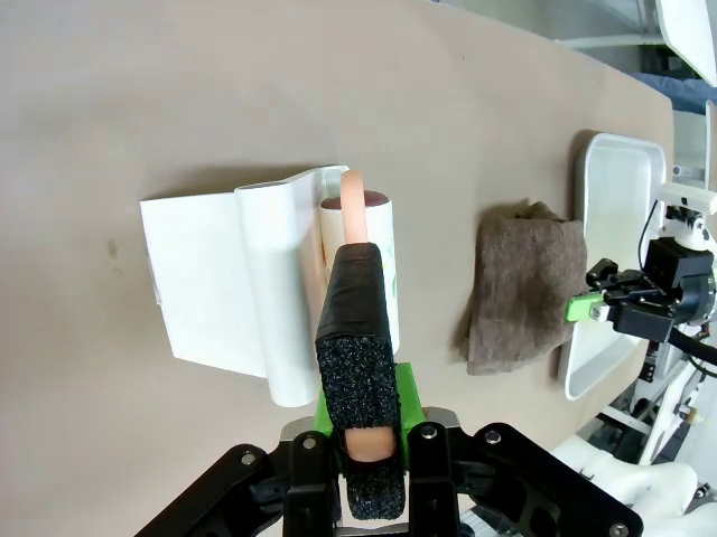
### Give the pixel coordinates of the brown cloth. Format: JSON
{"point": [521, 286]}

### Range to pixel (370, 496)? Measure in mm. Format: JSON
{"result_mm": 114}

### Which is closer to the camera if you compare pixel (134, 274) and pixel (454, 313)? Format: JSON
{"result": "pixel (134, 274)"}

